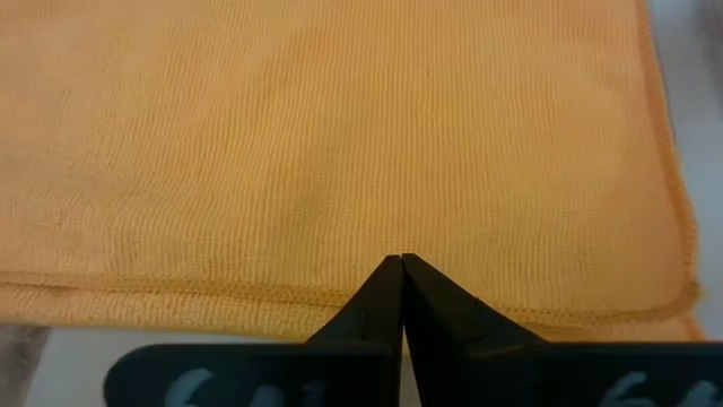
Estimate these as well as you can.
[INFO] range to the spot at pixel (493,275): 12.5 centimetres
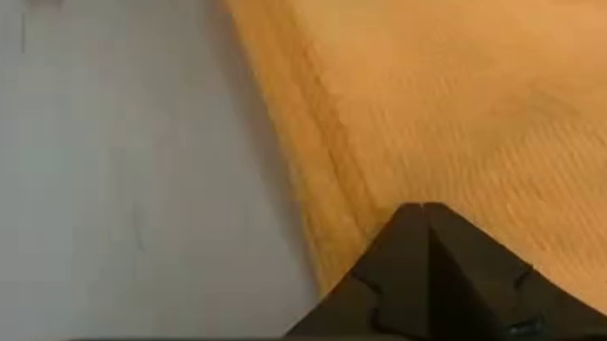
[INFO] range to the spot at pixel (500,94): 13.1 centimetres
